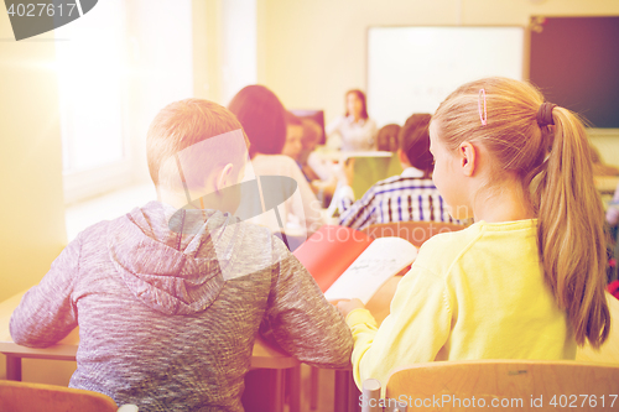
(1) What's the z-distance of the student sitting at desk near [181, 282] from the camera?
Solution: Approximately 1.042 m
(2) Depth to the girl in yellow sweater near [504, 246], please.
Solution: Approximately 1.031 m
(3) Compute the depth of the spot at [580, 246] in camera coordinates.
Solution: Approximately 1.022 m
